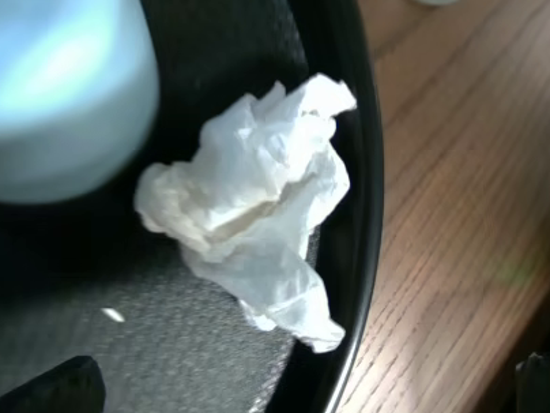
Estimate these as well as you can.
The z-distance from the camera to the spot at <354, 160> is 15.5 cm.
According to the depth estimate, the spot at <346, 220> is 15.9 cm from the camera.
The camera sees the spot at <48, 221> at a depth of 14.2 cm.
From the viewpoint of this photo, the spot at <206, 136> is 13.1 cm away.
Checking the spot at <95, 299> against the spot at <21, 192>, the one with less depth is the spot at <21, 192>.
